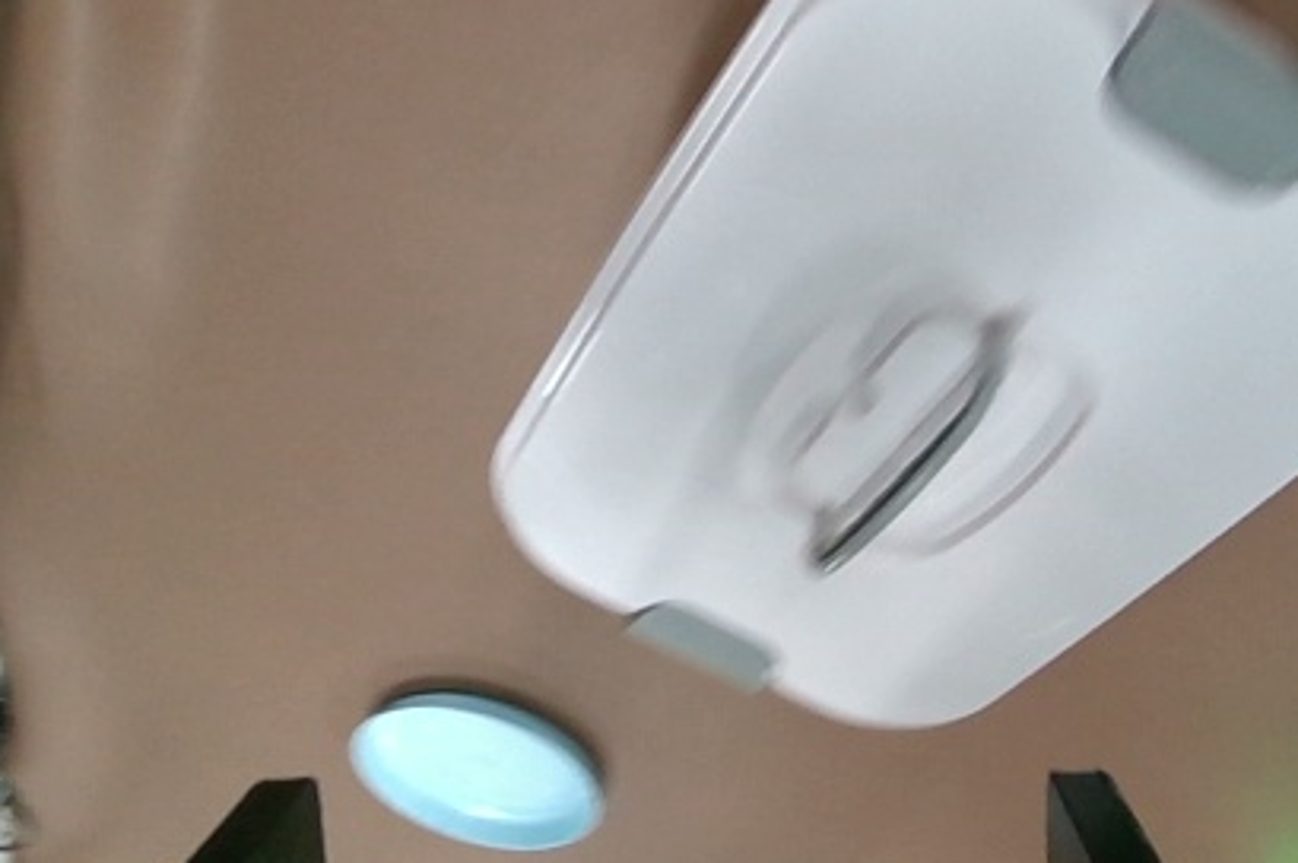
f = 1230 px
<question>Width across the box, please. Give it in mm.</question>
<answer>About 238 mm</answer>
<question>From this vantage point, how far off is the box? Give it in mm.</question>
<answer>About 374 mm</answer>
